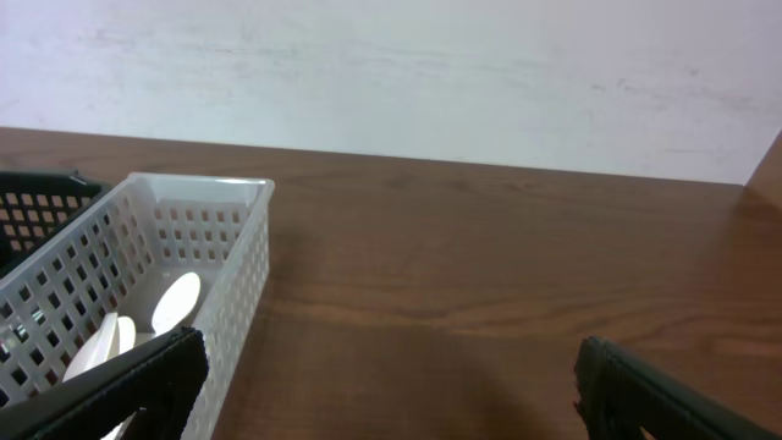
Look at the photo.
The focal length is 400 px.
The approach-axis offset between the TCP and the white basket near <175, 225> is 24 centimeters.
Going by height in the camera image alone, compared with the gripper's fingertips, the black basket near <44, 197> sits higher.
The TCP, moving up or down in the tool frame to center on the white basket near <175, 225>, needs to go 8 centimeters down.
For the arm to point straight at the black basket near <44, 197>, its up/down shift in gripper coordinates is 6 centimeters down.
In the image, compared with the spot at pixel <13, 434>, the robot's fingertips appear higher.
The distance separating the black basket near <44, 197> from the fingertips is 40 centimeters.
